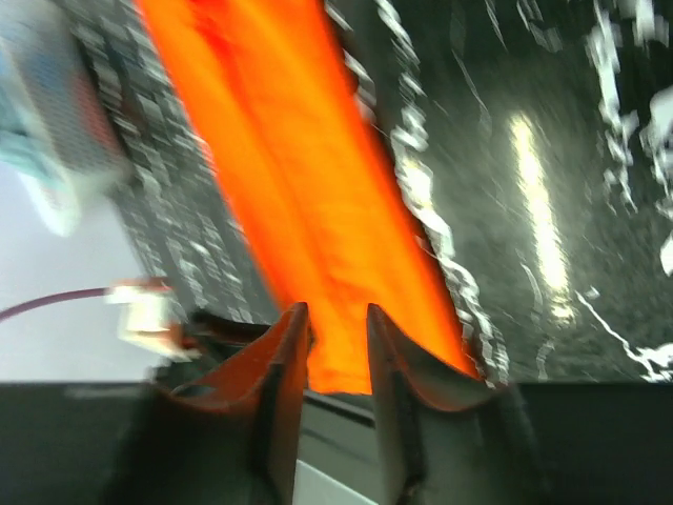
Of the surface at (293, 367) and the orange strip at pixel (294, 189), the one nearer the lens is the surface at (293, 367).
